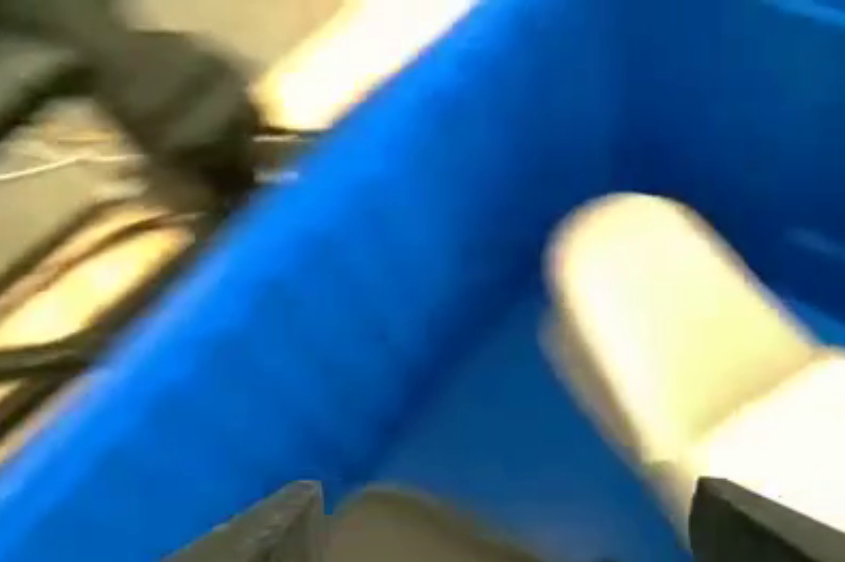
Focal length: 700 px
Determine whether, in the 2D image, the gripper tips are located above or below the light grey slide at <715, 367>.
Below
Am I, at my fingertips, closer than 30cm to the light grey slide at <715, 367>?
Yep
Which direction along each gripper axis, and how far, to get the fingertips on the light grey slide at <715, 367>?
Right 11.0cm, down 4.0cm, forward 18.3cm
